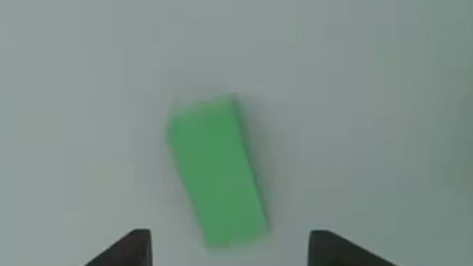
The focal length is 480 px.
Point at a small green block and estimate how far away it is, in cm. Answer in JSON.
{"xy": [206, 144], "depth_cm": 20.6}
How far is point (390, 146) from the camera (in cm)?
20.7
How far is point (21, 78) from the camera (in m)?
0.23
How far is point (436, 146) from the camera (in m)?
0.20
